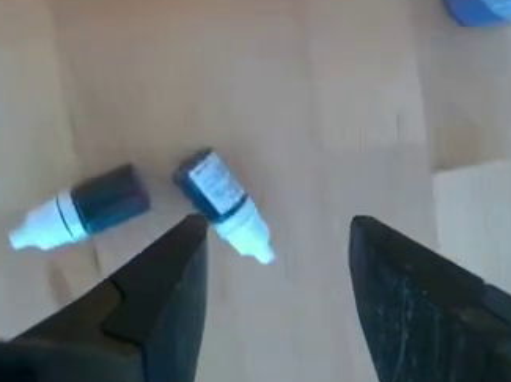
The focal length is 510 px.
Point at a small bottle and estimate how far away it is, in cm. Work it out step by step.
Location: (95, 206)
Opposite edges: (11, 243), (142, 185)
Size in pixels = √((142 - 11)² + (243 - 185)²) = 143 px
Actual size ≈ 4.8 cm
Depth = focal length · actual size / size in pixels = 510 · 4.8 / 143 = 17.1 cm
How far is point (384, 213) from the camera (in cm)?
21.3
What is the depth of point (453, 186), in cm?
21.8
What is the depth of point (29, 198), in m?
0.184
